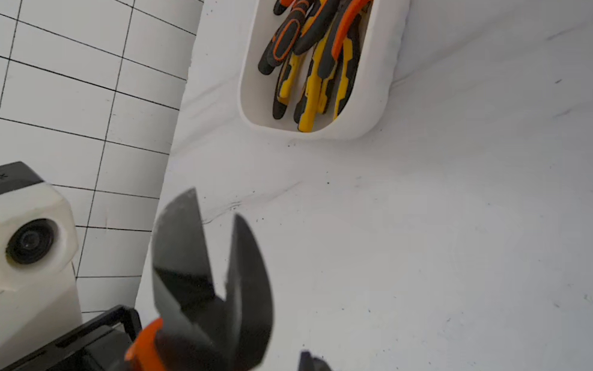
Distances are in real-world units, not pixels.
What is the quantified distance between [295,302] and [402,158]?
17.9 centimetres

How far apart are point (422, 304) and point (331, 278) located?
0.091m

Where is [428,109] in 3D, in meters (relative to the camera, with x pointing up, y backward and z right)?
(0.063, -0.375, 0.110)

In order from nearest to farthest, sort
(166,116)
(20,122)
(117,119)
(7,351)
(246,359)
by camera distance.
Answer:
1. (246,359)
2. (7,351)
3. (20,122)
4. (117,119)
5. (166,116)

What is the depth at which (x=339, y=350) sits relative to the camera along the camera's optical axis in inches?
15.98

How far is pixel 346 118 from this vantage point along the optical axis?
0.354 meters

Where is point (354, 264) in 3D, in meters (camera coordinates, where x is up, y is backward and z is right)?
(-0.068, -0.405, 0.049)

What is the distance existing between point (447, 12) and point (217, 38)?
0.363 meters

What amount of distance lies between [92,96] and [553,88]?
599mm

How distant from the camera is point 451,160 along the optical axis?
0.357m

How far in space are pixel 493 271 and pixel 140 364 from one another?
29.4 centimetres

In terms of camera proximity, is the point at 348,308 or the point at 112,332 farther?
the point at 348,308

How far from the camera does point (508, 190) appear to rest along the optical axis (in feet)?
1.078

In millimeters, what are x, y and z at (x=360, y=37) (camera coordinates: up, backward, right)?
(134, -399, 58)

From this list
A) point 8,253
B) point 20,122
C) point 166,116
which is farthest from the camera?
point 166,116

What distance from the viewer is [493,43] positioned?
13.59 inches

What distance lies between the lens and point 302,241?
0.451m

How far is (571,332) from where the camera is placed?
11.70 inches

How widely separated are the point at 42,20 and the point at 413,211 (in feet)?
1.859

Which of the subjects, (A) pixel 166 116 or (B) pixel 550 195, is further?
(A) pixel 166 116

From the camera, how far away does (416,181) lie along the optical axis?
0.375m

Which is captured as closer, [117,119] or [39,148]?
[39,148]

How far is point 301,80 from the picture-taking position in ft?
1.497
